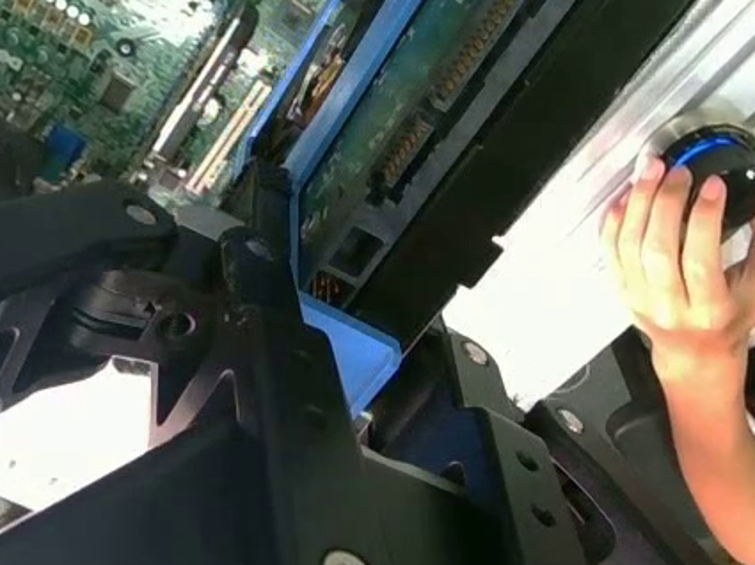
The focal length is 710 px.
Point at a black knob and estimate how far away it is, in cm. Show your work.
Position in the image: (715, 150)
Edge pixels: (702, 128), (740, 226)
Span in the image = √((740 - 702)² + (226 - 128)²) = 105 px
Actual span ≈ 6.3 cm
Distance = focal length · actual span / span in the image = 710 · 6.3 / 105 = 42.6 cm
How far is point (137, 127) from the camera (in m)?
0.443
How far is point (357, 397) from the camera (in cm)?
12.6
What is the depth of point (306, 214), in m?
0.140
